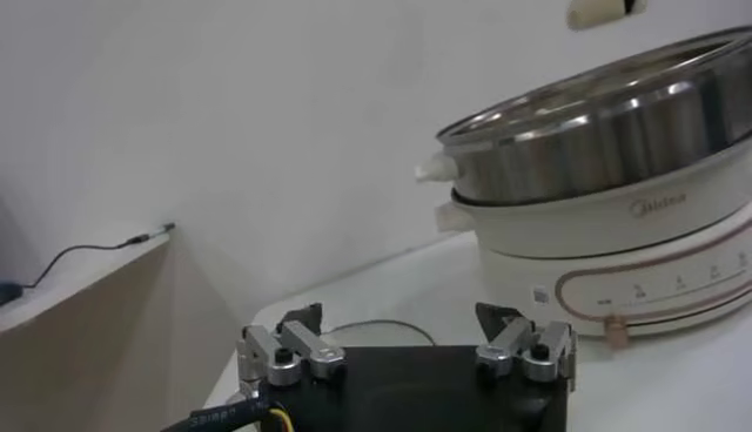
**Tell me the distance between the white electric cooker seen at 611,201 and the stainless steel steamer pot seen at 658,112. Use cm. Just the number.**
7.0

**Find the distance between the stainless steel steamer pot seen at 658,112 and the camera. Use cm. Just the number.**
27.2

